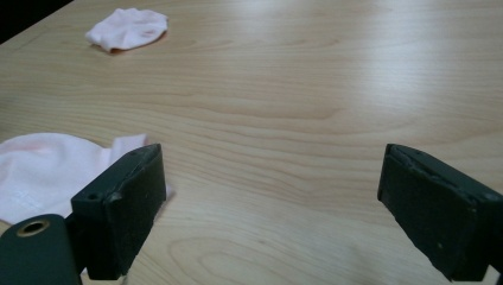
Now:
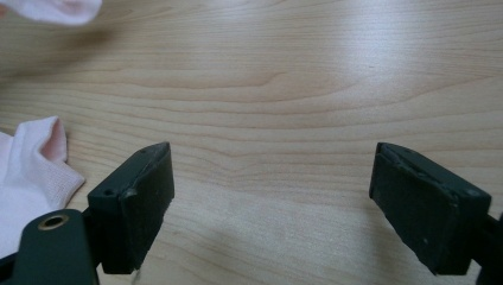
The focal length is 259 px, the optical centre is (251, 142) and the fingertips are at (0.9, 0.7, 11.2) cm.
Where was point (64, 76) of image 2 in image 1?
[141, 97]
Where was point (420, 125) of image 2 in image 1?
[473, 164]
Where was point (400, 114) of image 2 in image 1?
[454, 153]
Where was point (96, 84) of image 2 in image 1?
[171, 107]
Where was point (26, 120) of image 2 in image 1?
[120, 135]
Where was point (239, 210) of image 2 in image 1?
[314, 226]
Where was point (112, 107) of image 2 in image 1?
[188, 128]
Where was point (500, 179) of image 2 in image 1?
out of view
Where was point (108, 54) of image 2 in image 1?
[179, 80]
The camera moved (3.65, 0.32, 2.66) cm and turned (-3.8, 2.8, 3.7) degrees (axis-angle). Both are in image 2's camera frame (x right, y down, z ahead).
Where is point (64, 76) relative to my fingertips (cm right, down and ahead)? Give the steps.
Same point in image 1: (141, 97)
Lens distortion: small
With the camera's turn undone = (141, 97) rotated by (3.8, -2.8, -3.7) degrees = (121, 86)
Shift in x = 121 - 64 = 57 px
Pixels from centre = 121 - 251 = -130 px
Depth = (focal length × move right - pixels from centre × move ahead) / shift = (259 × 3.65 - (-130) × 2.66) / 57 = (945.35 - (-345.8)) / 57 = 1291.15 / 57 = 22.7 cm
Right of the camera ≈ -16.6 cm
Down from the camera ≈ -5.8 cm
Offset = (right, down, depth) - fingertips = (-16.6, -5.8, 22.7) - (0.9, 0.7, 11.2) = (-17.5, -6.5, 11.5) cm
Between the fingers? no
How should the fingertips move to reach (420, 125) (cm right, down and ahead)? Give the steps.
Same point in image 1: (473, 164)
Lens distortion: small
With the camera's turn undone = (473, 164) rotated by (3.8, -2.8, -3.7) degrees = (452, 133)
Shift in x = 452 - 420 = 32 px
Pixels from centre = 452 - 251 = 201 px
Depth = (focal length × move right - pixels from centre × move ahead) / shift = (259 × 3.65 - 201 × 2.66) / 32 = (945.35 - 534.66) / 32 = 410.69 / 32 = 12.8 cm
Right of the camera ≈ 8.5 cm
Down from the camera ≈ -0.8 cm
Offset = (right, down, depth) - fingertips = (8.5, -0.8, 12.8) - (0.9, 0.7, 11.2) = (7.6, -1.5, 1.6) cm
Between the fingers? no
